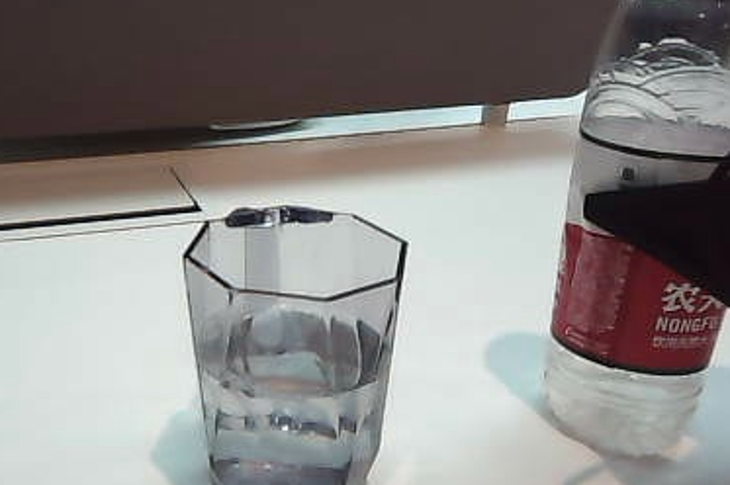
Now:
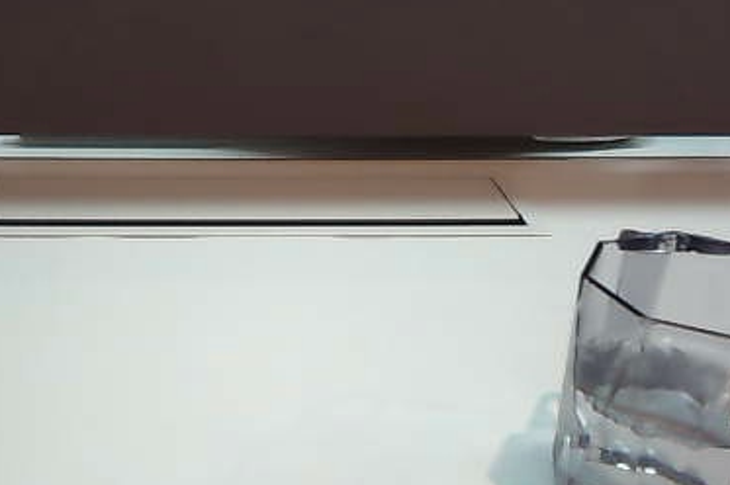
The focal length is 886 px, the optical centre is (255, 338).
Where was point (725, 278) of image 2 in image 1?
[323, 244]
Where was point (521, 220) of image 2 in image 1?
[196, 206]
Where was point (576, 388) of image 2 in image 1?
[201, 366]
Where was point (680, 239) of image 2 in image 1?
[282, 212]
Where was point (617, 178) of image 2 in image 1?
[290, 159]
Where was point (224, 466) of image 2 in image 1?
out of view
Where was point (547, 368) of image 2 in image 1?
hidden
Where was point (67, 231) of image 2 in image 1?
out of view
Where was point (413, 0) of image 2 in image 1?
out of view
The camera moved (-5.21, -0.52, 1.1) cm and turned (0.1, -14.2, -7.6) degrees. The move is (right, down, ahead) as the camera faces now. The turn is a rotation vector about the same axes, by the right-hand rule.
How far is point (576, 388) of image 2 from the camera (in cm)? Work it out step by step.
In image 1: (201, 366)
Lens distortion: small
With the camera's turn undone = (201, 366) rotated by (-0.1, 14.2, 7.6) degrees = (419, 375)
Parallax in x = 419 - 576 = -157 px
Pixels from centre = 419 - 255 = 164 px
Depth = (focal length × move right - pixels from centre × move ahead) / parallax = (886 × (-5.21) - 164 × 1.1) / (-157) = (-4616.06 - 180.4) / (-157) = -4796.46 / (-157) = 30.6 cm
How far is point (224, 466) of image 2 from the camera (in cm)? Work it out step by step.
In image 1: out of view, so can't triangulate
Depth ≈ 37.0 cm
